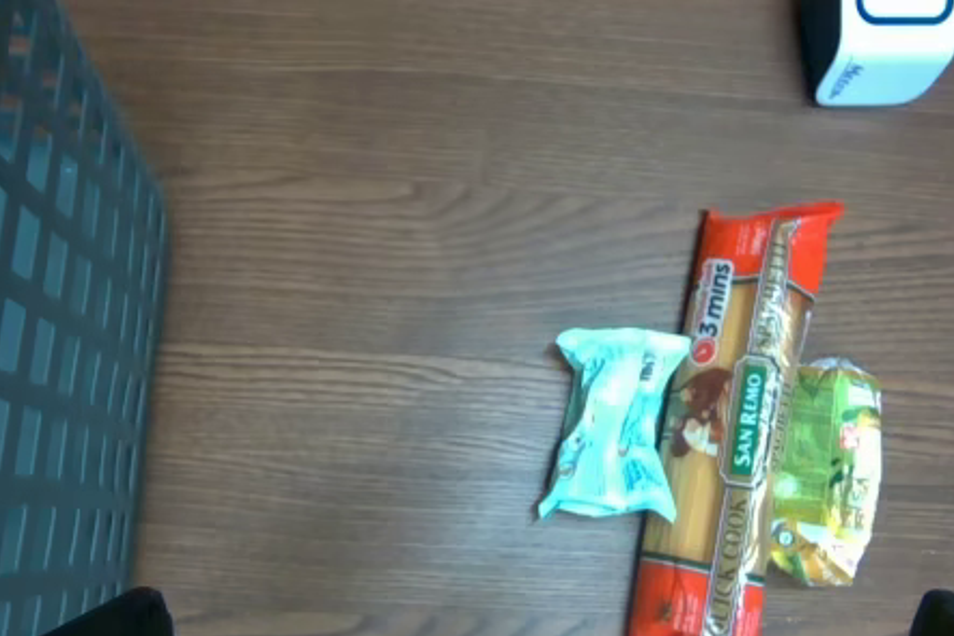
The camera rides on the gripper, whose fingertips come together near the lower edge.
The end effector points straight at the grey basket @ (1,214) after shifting 19.5 centimeters to the left and 1.5 centimeters up.
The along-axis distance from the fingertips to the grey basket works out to 18.4 centimeters.
